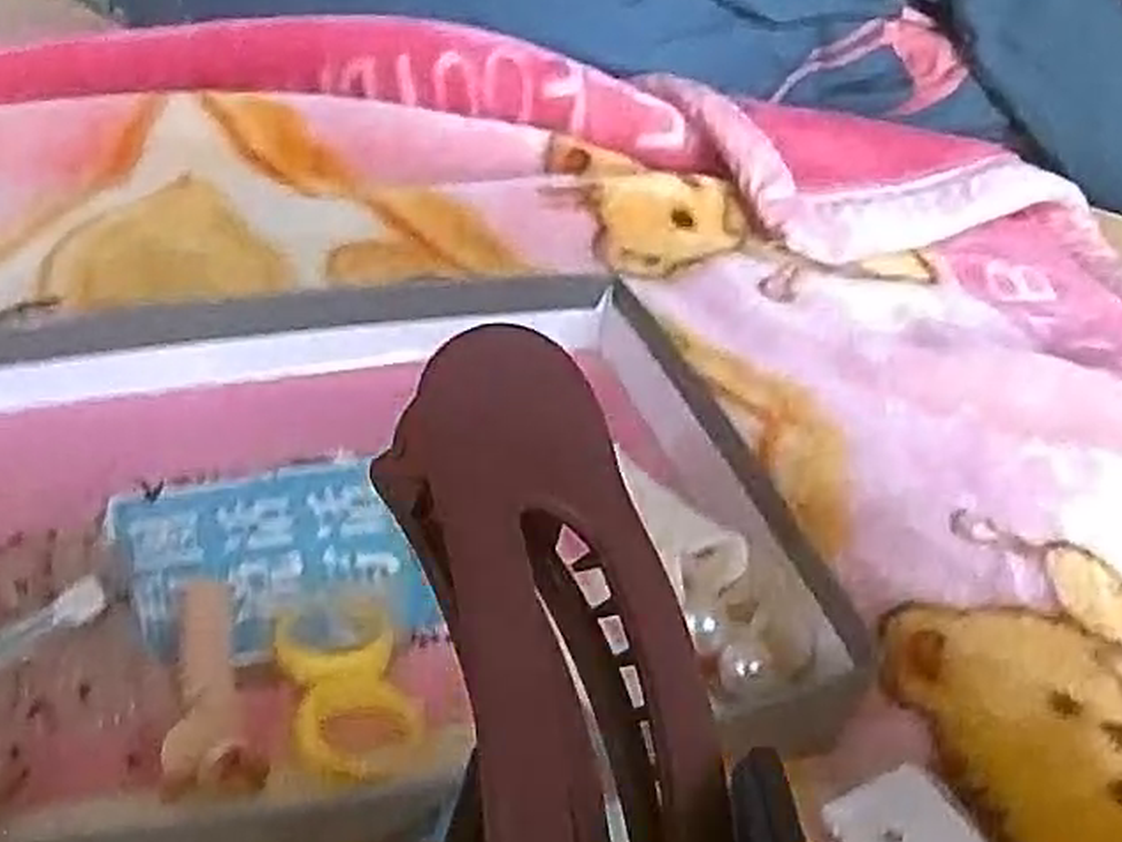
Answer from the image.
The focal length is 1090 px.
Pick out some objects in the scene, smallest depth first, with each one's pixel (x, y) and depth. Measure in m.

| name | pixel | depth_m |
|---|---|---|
| yellow scissors | [337, 657] | 0.314 |
| blue packet | [284, 538] | 0.362 |

